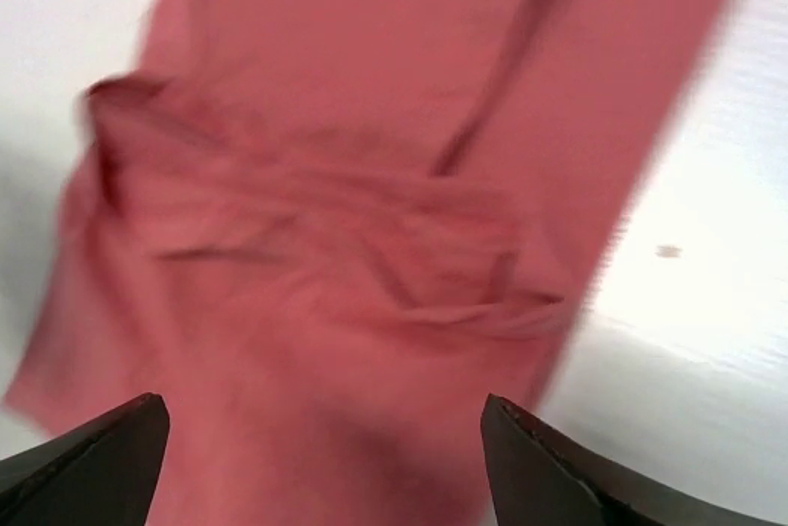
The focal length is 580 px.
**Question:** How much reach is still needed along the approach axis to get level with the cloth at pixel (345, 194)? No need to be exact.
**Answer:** 5 inches.

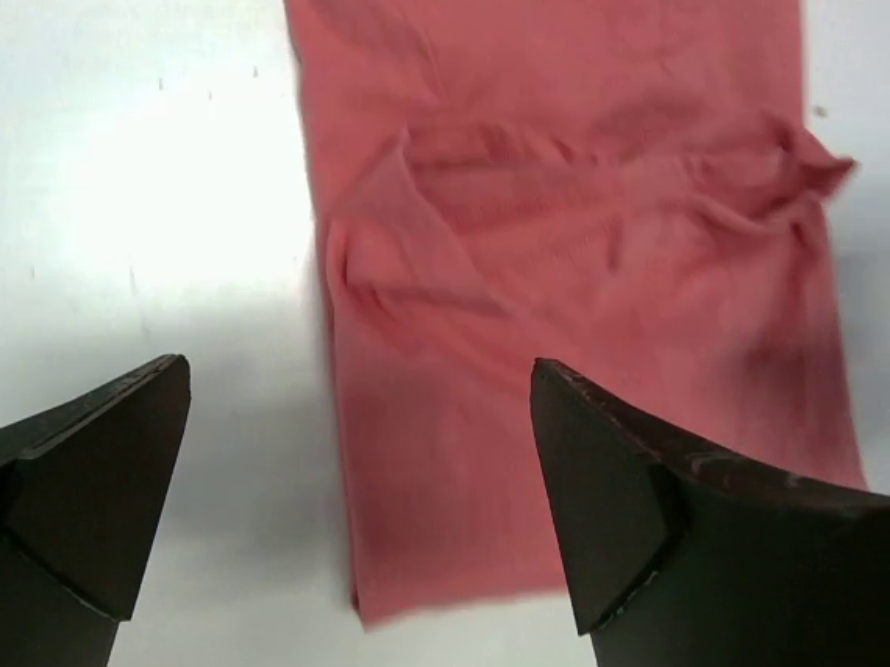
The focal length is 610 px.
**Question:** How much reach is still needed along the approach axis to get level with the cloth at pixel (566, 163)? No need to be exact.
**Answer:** 5 inches.

